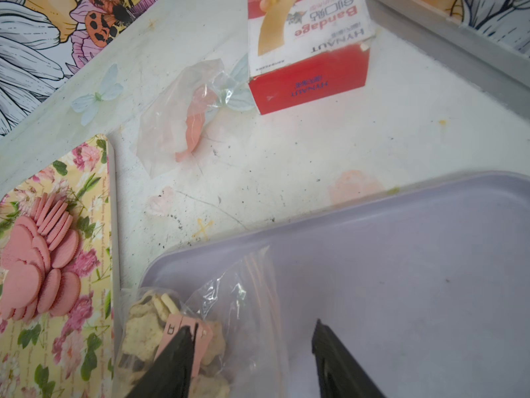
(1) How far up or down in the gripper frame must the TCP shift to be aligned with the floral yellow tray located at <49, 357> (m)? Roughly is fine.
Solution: down: 0.14 metres
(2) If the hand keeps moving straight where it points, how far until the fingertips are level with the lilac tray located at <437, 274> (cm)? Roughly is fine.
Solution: 5 centimetres
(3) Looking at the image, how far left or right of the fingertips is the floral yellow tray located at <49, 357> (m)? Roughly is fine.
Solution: left: 0.21 metres
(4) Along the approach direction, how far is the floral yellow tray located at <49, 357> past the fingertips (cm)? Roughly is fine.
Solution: 8 centimetres
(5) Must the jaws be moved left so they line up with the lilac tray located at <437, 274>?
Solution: no
